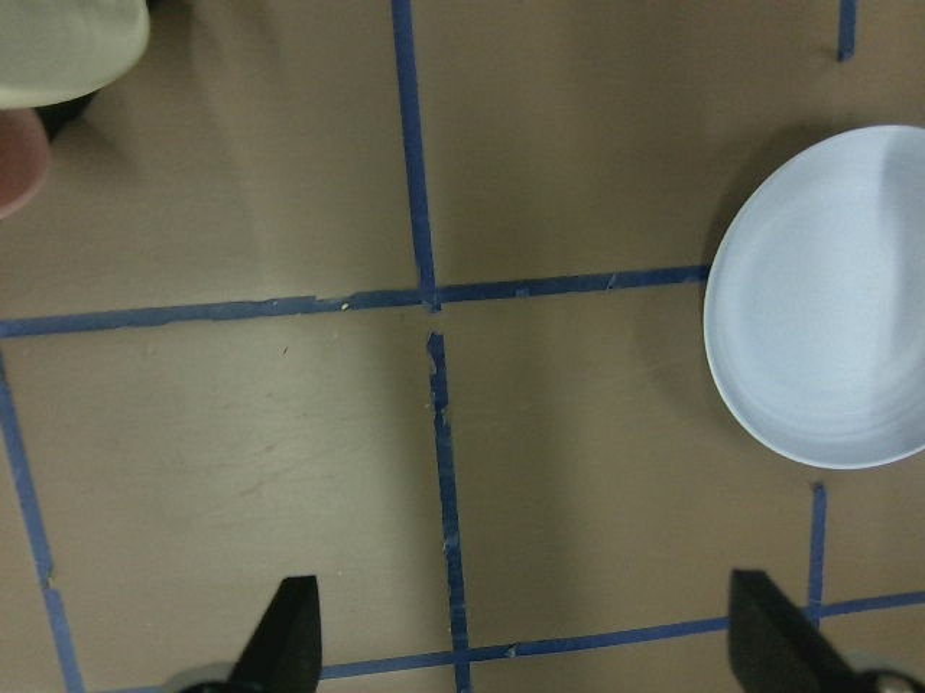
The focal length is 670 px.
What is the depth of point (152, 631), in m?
0.412
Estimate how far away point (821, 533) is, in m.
0.443
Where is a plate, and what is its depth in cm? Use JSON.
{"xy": [814, 311], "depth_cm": 40.1}
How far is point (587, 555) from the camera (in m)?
0.429
